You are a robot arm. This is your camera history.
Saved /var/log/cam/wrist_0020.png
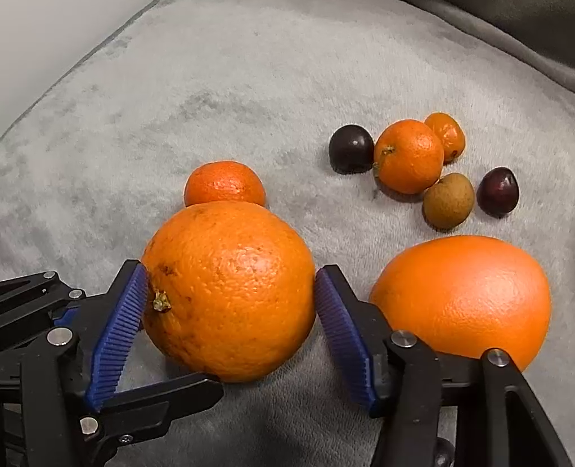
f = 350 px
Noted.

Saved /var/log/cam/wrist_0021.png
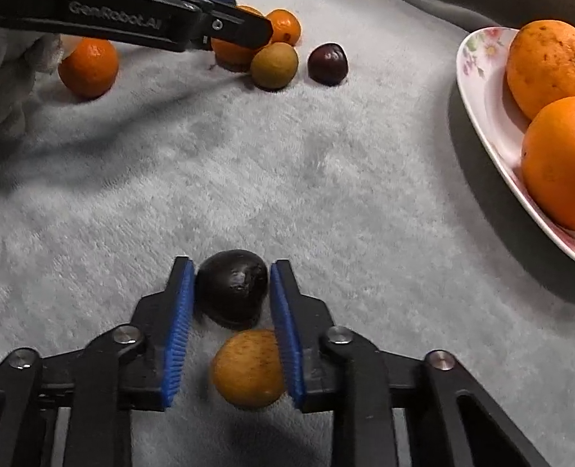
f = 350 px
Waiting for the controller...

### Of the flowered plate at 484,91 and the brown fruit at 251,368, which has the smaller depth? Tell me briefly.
Should be the brown fruit.

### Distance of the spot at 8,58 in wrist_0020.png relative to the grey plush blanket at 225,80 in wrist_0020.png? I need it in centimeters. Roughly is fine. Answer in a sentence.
The distance is about 22 cm.

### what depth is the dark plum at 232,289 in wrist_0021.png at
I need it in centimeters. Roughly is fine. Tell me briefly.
About 11 cm from the camera.

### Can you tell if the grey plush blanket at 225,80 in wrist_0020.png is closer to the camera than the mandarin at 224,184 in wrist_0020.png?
No.

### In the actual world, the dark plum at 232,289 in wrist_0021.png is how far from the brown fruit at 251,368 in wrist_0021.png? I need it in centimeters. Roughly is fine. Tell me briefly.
approx 3 cm

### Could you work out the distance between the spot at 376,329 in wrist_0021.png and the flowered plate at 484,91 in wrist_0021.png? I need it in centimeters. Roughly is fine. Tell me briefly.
roughly 15 cm

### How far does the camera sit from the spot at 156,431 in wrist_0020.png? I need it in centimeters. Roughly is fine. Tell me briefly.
Roughly 10 cm.

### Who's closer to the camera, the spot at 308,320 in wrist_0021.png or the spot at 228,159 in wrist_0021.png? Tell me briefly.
Looks like the spot at 308,320 in wrist_0021.png.

